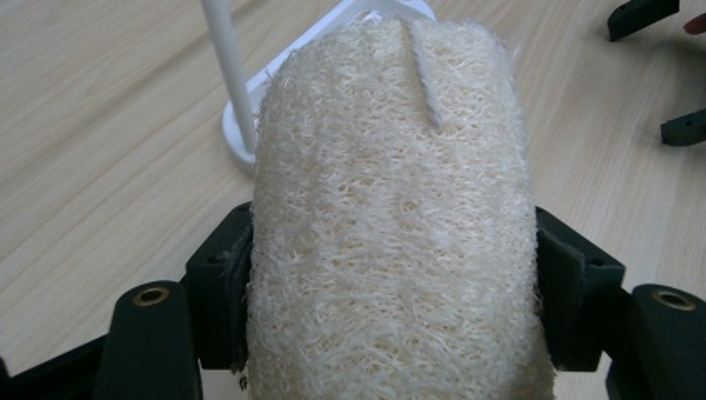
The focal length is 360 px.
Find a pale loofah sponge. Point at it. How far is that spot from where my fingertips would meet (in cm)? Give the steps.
Where the fingertips would meet: pixel (385, 220), depth ≈ 11.2 cm
Pale loofah sponge: pixel (393, 299), depth ≈ 6.1 cm
Ahead = object depth - fingertip depth = 6.1 - 11.2 = -5.1 cm
Right of the fingertips ≈ -0.4 cm
Down from the fingertips ≈ 1.0 cm
Straight-line distance = sqrt(ahead^2 + right^2 + down^2) = sqrt((-5.1)^2 + (-0.4)^2 + 1.0^2) = 5.2 cm
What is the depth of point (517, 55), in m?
0.26
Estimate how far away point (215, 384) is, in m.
0.14
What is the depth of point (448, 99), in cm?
7.0
